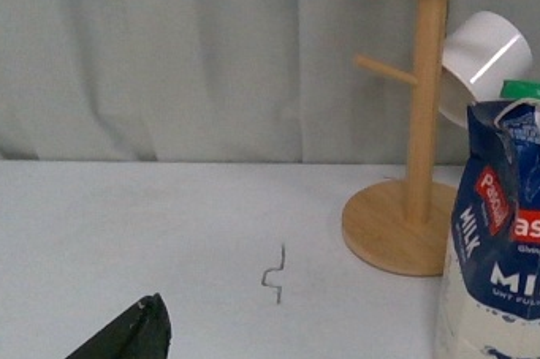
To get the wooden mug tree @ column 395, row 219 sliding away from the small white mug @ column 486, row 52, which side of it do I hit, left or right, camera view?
Right
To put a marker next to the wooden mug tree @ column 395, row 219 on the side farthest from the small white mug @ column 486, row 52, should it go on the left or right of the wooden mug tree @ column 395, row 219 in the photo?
Left
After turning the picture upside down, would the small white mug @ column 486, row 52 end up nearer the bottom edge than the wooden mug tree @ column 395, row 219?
Yes
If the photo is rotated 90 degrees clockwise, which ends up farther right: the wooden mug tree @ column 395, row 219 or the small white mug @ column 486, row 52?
The small white mug
